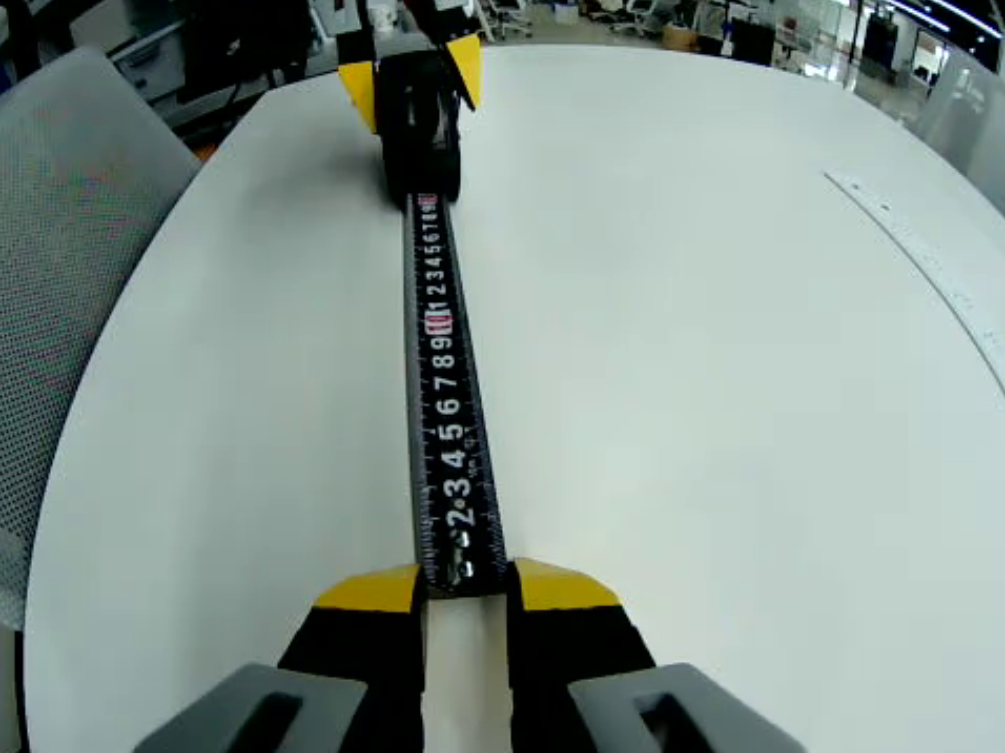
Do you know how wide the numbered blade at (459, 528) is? 2.3 cm
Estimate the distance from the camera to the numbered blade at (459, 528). 11.9 cm
